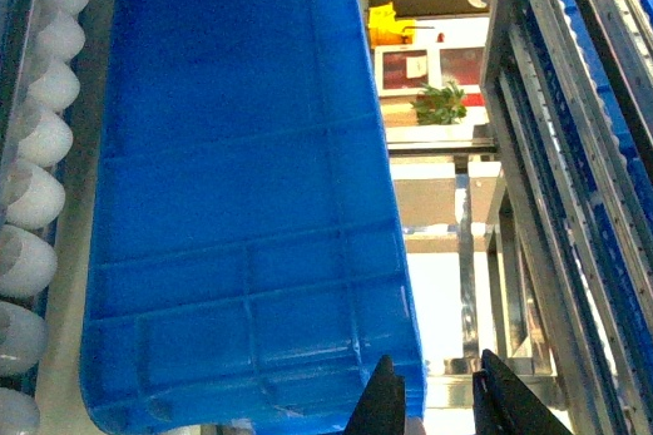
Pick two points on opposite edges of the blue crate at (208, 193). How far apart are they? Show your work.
Actual size: about 15.1 cm
Opposite edges: (97, 193), (392, 193)
Apparent size = 392 - 97 = 295 px
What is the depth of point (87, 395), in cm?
22.3
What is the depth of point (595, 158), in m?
0.780
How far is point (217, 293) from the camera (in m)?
0.237
